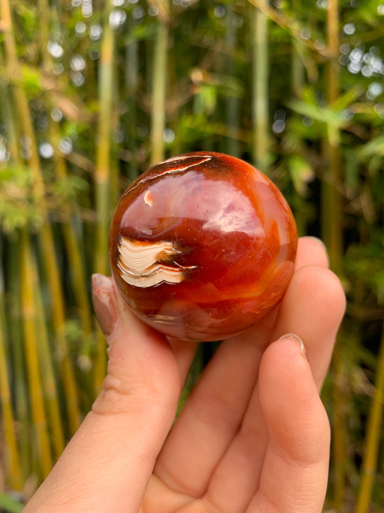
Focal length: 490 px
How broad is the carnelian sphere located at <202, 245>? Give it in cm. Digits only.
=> 5.0
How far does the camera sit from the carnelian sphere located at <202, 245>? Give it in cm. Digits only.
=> 12.6
